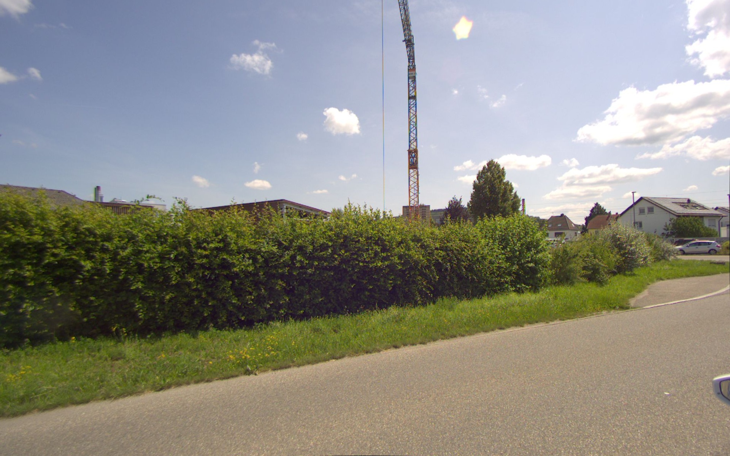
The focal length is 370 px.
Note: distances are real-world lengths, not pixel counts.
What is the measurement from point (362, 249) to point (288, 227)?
71.2 inches

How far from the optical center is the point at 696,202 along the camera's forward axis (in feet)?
248

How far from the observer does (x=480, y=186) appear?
4529 centimetres

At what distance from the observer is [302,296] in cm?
810

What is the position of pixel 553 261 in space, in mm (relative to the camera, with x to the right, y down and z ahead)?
(6958, 1093, 14041)

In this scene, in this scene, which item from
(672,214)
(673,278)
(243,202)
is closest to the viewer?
(673,278)

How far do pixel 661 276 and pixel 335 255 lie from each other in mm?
17509

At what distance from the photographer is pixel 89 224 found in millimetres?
6081

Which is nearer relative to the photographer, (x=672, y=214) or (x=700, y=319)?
(x=700, y=319)

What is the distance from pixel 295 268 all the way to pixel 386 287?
2.57 meters

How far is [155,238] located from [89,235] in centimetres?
96

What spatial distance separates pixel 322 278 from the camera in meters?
8.24

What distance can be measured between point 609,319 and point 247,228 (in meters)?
7.50

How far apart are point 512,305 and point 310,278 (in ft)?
15.0

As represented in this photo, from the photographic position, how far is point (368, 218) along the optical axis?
30.1 ft

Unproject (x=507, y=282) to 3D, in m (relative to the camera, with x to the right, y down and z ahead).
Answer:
(4.73, 1.67, 12.66)

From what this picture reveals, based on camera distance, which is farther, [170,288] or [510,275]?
[510,275]

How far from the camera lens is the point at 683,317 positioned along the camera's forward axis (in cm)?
766

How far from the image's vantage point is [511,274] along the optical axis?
11.9 m

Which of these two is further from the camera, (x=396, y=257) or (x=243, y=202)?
(x=243, y=202)

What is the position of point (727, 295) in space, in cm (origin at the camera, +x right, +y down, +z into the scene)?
(1028, 178, 1068)

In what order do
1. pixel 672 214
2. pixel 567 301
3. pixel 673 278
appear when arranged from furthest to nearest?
pixel 672 214 > pixel 673 278 > pixel 567 301

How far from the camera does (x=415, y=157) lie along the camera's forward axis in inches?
2042
